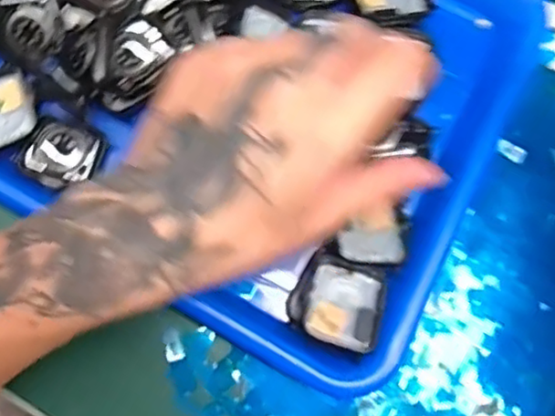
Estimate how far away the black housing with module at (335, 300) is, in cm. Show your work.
Edge pixels: (292, 291), (379, 325)
True span: about 4.7 cm
Span in the image = sqrt((379 - 292)^2 + (325 - 291)^2) = 93 px
Focal length: about 630 px
Depth = focal length * true span / span in the image = 630 * 4.7 / 93 = 31.8 cm
